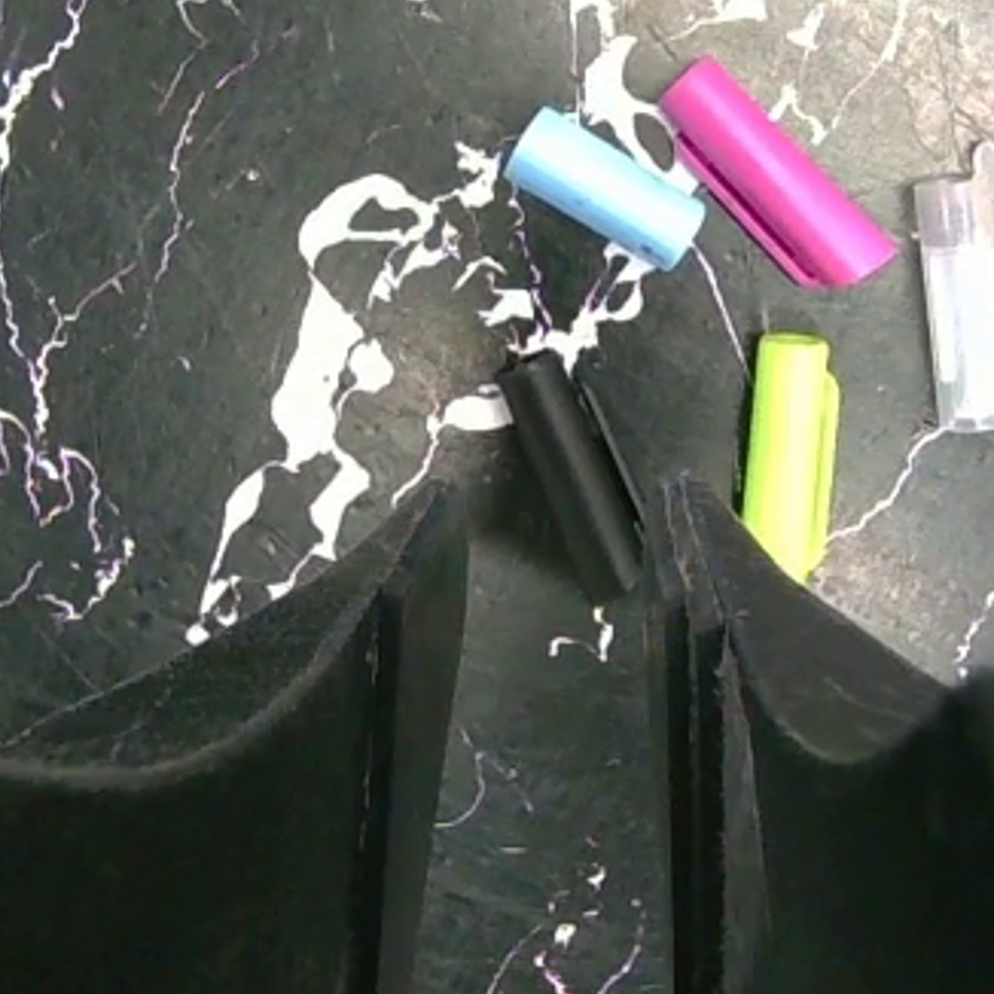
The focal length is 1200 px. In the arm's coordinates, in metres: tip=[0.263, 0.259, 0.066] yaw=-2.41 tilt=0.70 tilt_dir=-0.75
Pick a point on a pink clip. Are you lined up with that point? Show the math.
Pink clip: pixel (760, 175)
Going straight down, the gripper lands at: (580, 422)
Gap right in the image ≈ 0.028 m
Gap up in the image ≈ 0.040 m
Image right, in the arm's axes = (cos(yaw), sin(yaw)) = (cos(-2.41), sin(-2.41)) = (-0.744, -0.668)
Image up, in the arm's axes = (-sin(yaw), cos(yaw)) = (0.668, -0.744)
Move = gap right * image right + gap up * image up = 0.028 * (-0.744, -0.668) + 0.040 * (0.668, -0.744) = (0.006, -0.048) m
Goal = tip + move = (0.263, 0.259) + (0.006, -0.048) = (0.269, 0.211) m
Distance to move = sqrt(0.006^2 + (-0.048)^2) = 0.048 m
Lined up (within 0.02 m)? 0.048 >= 0.02, so no
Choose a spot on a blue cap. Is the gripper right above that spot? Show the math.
Blue cap: pixel (565, 166)
Going straight down, the gripper lands at: (580, 422)
Gap right in the image ≈ -0.001 m
Gap up in the image ≈ 0.040 m
Image right, in the arm's axes = (cos(yaw), sin(yaw)) = (cos(-2.41), sin(-2.41)) = (-0.744, -0.668)
Image up, in the arm's axes = (-sin(yaw), cos(yaw)) = (0.668, -0.744)
Move = gap right * image right + gap up * image up = -0.001 * (-0.744, -0.668) + 0.040 * (0.668, -0.744) = (0.027, -0.029) m
Goal = tip + move = (0.263, 0.259) + (0.027, -0.029) = (0.290, 0.230) m
Distance to move = sqrt(0.027^2 + (-0.029)^2) = 0.040 m
Lined up (within 0.02 m)? 0.040 >= 0.02, so no
